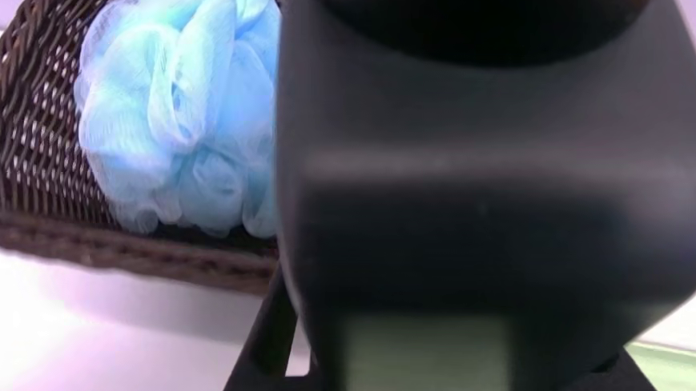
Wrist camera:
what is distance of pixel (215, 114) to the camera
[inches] 9.9 in
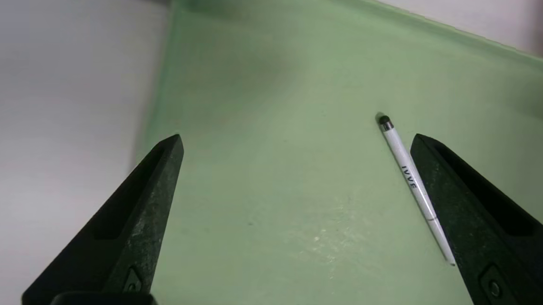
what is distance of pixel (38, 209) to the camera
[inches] 8.7 in
